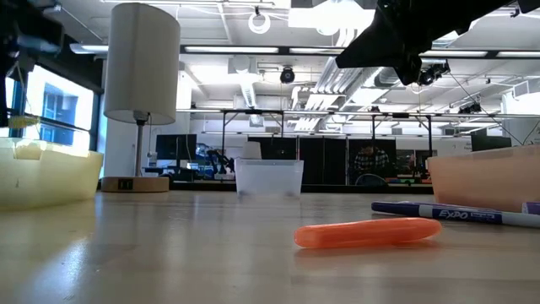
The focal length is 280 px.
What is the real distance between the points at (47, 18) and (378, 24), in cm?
38.6
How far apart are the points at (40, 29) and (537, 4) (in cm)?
54.4
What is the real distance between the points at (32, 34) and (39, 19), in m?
0.019
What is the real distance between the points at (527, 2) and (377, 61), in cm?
16.0
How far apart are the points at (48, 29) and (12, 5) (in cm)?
3.5
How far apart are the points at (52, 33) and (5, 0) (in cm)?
4.7
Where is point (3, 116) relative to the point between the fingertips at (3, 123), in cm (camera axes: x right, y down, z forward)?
0.7, -0.7, -0.7
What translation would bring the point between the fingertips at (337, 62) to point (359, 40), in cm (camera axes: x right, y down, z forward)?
2.2, -1.9, -1.9
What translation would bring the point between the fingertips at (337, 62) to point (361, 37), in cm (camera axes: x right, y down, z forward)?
2.3, -2.3, -2.1
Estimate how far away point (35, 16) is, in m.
0.314
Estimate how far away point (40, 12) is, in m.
0.317
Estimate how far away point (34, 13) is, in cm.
31.3
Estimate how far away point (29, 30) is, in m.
0.310
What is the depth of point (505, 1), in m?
0.290
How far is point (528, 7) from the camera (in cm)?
29.8
